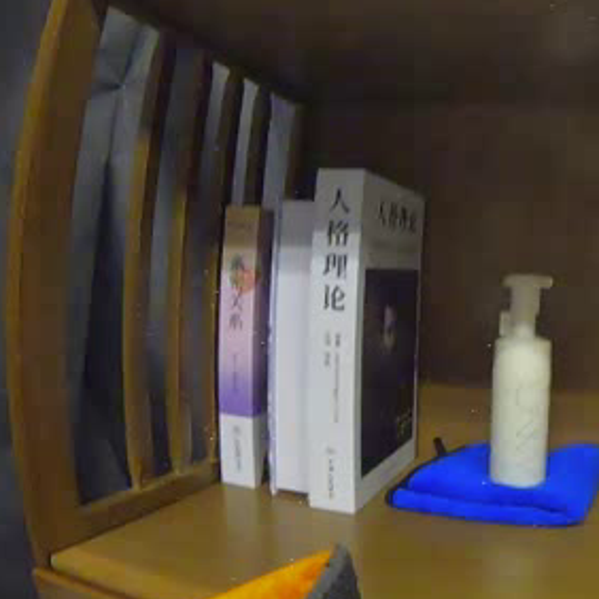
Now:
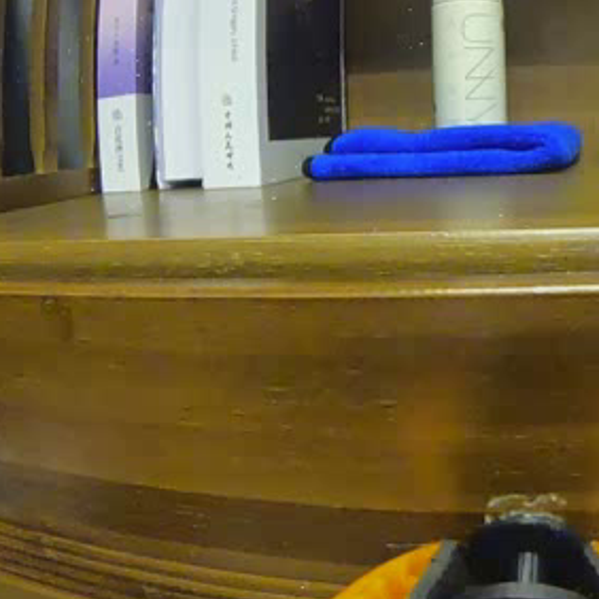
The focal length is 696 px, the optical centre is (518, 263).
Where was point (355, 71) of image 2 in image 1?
[425, 383]
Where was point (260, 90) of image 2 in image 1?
[355, 438]
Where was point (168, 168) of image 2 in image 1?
[279, 480]
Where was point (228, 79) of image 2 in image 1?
[331, 435]
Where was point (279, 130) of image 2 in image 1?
[368, 462]
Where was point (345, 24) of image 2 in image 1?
[419, 348]
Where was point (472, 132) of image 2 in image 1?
[515, 491]
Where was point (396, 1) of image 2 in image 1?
[463, 317]
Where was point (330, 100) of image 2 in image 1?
[405, 417]
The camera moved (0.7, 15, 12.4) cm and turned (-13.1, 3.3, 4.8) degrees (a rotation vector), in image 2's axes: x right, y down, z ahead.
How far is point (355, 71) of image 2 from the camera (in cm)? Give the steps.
Match in image 1: (425, 383)
Lens distortion: too large to triangulate
Depth by eye ≈ 49.8 cm
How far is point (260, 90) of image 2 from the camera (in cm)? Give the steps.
Match in image 1: (355, 438)
Lens distortion: too large to triangulate
Depth by eye ≈ 33.8 cm
